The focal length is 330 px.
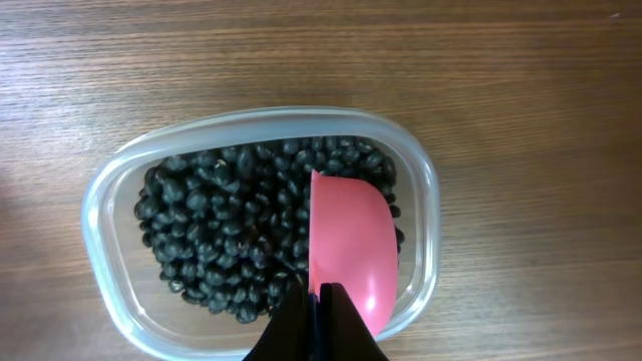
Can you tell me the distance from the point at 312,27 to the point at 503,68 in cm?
12.3

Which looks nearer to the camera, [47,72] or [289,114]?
[289,114]

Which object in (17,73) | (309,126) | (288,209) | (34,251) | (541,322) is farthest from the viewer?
(541,322)

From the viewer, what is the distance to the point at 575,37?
203 mm

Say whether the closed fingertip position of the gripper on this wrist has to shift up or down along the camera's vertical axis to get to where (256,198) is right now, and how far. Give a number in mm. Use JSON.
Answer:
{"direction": "up", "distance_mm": 26}

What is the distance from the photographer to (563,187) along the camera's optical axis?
230 mm

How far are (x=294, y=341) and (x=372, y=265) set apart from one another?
0.061 meters

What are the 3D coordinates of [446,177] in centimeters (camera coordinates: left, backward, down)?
(-8.8, -22.2, -0.1)

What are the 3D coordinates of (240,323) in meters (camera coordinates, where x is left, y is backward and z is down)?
(0.041, -0.171, 0.076)

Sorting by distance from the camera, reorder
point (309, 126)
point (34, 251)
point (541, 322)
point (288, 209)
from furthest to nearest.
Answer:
point (541, 322) → point (34, 251) → point (288, 209) → point (309, 126)

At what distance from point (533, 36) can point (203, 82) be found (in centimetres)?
20.7

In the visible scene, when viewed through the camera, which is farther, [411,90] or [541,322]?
[541,322]

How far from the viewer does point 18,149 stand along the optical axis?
20.0cm

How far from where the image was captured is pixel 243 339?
6.57 inches

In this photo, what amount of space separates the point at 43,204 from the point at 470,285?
0.305 m

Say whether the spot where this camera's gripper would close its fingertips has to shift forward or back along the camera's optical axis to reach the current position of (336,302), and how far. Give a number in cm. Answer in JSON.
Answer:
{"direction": "back", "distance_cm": 1.7}

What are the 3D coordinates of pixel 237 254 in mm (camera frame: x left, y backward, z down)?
(40, -161, 37)

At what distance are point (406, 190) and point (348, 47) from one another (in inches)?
3.77

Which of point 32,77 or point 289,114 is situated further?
point 32,77

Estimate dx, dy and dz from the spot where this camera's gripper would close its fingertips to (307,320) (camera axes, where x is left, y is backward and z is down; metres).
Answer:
(0.002, 0.015, 0.000)

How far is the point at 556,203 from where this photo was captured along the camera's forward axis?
23.3 cm

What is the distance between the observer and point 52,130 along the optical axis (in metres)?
0.198

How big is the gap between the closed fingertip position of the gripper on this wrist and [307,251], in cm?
7.0

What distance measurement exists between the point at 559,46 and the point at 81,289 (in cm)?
35.9

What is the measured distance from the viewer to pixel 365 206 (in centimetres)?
12.8

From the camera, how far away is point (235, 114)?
0.448 feet

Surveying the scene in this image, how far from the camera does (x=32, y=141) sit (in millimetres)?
199
